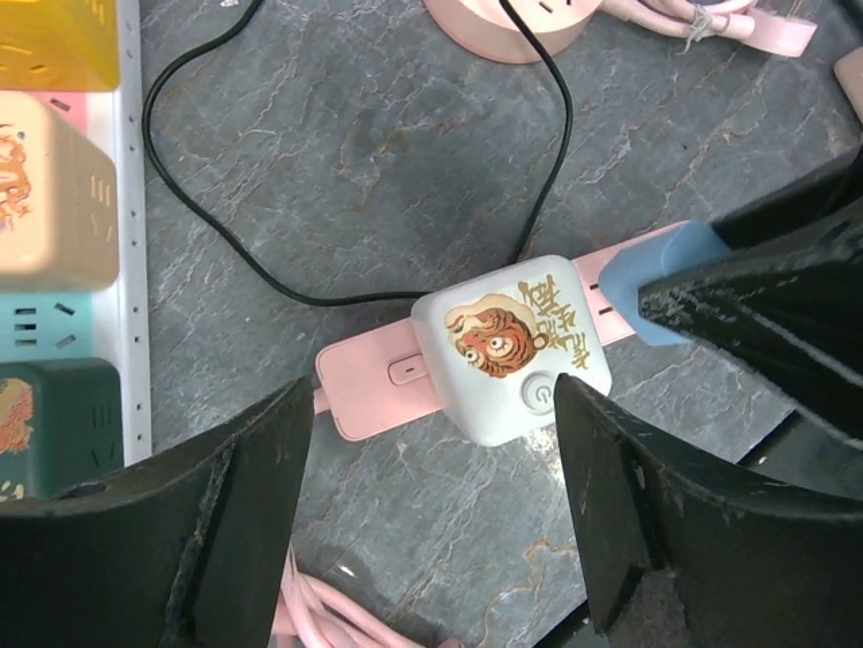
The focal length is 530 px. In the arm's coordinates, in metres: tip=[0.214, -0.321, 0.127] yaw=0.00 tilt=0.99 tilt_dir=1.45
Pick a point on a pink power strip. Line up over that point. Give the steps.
Pink power strip: at (375, 390)
Spot straight below the gripper: (401, 386)
Offset right in the picture ≈ -0.011 m
Offset up in the picture ≈ -0.001 m
Picture right, in the arm's axes = (cos(yaw), sin(yaw)) = (cos(0.00), sin(0.00)) = (1.000, 0.000)
Picture up, in the arm's axes = (-sin(yaw), cos(yaw)) = (0.000, 1.000)
Move = offset right × picture right + offset up × picture up = -0.011 × (1.000, 0.000) + (-0.001) × (0.000, 1.000) = (-0.011, -0.001) m
New position = tip + move = (0.214, -0.321) + (-0.011, -0.001) = (0.203, -0.322) m
Distance to move = √((-0.011)² + (-0.001)²) = 0.011 m
Lined up before the move (within 0.02 m)? 0.011 < 0.02, so yes
